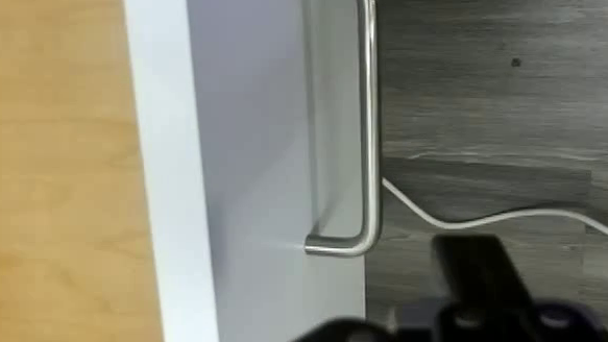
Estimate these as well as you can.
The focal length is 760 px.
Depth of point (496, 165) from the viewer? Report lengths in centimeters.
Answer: 100.4 centimeters
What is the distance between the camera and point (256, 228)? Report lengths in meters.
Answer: 0.244 meters
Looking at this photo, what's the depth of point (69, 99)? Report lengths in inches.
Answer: 13.6 inches
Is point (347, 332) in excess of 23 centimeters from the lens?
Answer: no
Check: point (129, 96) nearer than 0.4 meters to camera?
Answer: yes
